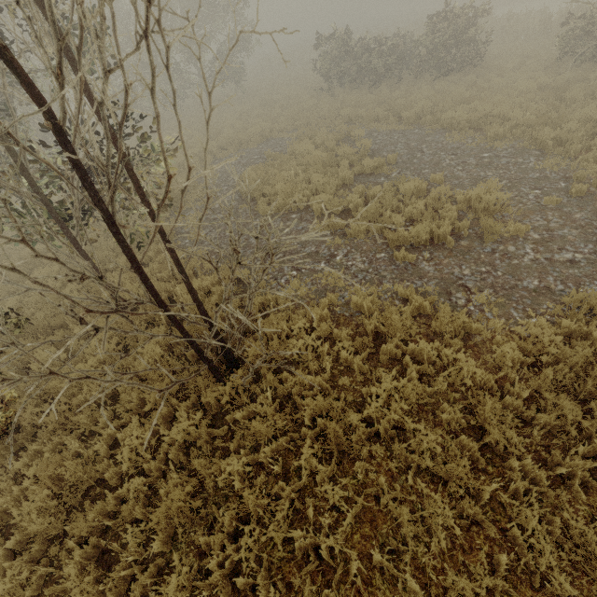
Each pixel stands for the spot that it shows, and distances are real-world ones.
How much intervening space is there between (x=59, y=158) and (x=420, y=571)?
9148 millimetres

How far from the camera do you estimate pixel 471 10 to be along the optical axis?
55.5 feet

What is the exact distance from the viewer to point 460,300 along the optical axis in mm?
5961

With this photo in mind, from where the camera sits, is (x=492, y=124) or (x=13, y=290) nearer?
(x=13, y=290)

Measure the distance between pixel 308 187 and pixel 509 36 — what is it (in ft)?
80.3

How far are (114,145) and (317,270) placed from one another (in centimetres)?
484

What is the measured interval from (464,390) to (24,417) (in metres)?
7.30

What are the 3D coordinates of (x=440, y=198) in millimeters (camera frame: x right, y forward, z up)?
(4237, 8891, 2987)

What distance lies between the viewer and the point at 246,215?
34.2ft

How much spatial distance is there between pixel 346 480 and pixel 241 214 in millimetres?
8977

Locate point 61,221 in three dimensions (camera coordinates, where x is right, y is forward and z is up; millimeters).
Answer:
(-4533, 5699, 1469)

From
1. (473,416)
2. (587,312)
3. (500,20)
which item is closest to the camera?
(473,416)

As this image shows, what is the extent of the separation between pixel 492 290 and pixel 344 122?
14.2 m

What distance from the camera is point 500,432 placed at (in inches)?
143

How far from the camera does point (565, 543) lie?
318 centimetres

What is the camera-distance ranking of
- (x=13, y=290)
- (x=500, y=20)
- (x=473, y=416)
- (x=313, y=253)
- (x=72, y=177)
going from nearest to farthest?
(x=473, y=416), (x=72, y=177), (x=313, y=253), (x=13, y=290), (x=500, y=20)

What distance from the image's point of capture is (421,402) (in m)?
4.38

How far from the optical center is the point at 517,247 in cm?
675

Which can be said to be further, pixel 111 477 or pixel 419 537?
pixel 111 477

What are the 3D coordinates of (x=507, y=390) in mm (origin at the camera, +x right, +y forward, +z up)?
(3124, 4453, -1371)

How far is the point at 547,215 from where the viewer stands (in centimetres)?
739

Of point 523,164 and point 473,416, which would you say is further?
point 523,164
